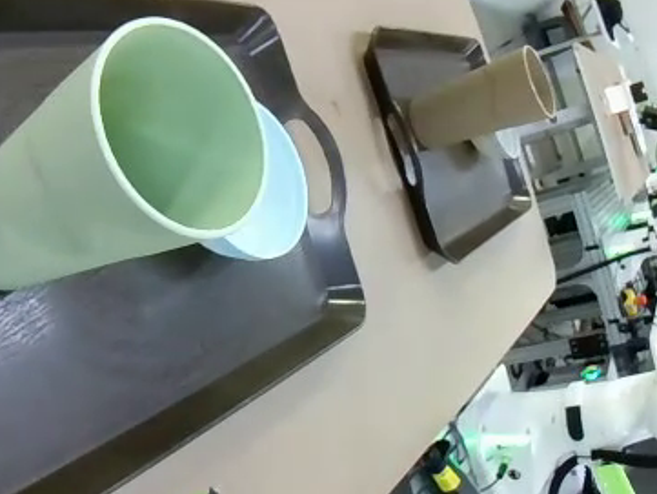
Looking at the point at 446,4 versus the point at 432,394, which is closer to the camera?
the point at 432,394

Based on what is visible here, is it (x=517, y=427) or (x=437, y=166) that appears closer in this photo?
(x=437, y=166)

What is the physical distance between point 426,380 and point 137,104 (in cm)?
48.9

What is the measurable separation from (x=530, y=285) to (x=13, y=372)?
0.884 metres

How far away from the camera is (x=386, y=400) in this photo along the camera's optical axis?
611 millimetres

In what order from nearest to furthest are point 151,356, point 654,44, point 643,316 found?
point 151,356 < point 643,316 < point 654,44

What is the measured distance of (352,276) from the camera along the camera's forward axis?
56.4cm

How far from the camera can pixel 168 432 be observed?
0.374m

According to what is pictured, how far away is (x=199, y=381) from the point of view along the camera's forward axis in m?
0.422

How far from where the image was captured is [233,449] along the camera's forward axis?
1.440 feet

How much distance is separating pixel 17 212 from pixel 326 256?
0.343 meters

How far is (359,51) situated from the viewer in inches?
28.49

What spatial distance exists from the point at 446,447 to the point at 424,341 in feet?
0.890

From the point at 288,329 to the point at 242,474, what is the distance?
12.2cm

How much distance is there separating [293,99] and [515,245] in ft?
1.913

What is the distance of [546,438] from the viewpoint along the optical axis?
3.317ft

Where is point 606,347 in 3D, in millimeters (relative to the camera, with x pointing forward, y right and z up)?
(2629, 1196, -424)

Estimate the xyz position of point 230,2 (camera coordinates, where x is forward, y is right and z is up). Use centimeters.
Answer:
(50.2, -8.1, 19.6)

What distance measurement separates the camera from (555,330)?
2.846 m

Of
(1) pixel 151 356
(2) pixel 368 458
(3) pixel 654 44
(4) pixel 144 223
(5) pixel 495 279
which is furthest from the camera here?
(3) pixel 654 44

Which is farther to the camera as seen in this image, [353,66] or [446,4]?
[446,4]

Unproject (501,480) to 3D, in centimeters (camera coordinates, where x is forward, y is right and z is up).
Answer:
(102.8, 28.7, -39.0)

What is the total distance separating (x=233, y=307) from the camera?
467mm
